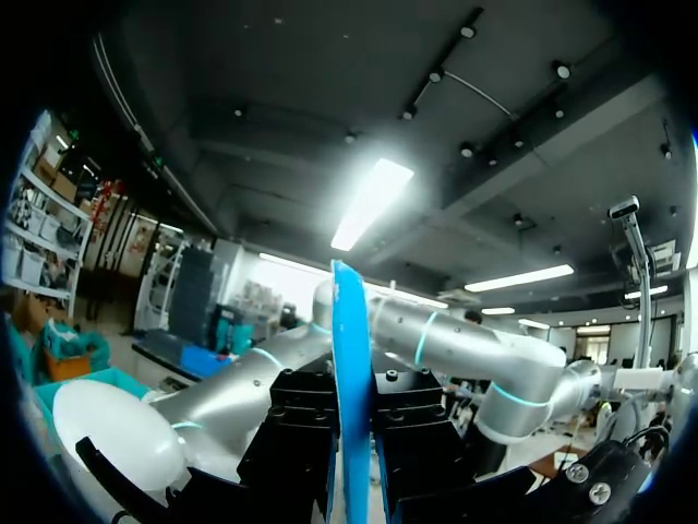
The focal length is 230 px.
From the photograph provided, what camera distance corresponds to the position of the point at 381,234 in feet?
13.023

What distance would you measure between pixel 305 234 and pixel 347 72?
3574 millimetres

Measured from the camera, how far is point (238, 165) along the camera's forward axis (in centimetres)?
293.7

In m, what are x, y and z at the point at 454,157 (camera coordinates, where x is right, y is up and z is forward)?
(1.005, 1.135, 2.017)

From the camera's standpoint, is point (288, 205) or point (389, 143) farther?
point (288, 205)

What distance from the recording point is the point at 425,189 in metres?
2.641

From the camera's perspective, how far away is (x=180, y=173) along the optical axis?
2.713m

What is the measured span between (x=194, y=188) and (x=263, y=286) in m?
2.653

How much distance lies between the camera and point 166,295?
2.986 metres

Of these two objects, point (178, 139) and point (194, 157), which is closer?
point (178, 139)

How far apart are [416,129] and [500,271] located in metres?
3.216

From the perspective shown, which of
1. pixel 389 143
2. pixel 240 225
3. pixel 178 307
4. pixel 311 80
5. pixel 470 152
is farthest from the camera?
pixel 240 225

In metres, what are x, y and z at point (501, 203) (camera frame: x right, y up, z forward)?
(1.810, 0.812, 2.390)

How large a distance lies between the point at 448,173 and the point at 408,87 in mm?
1093

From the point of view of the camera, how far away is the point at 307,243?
4951mm

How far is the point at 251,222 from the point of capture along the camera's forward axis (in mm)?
4782

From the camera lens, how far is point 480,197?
1.970 metres
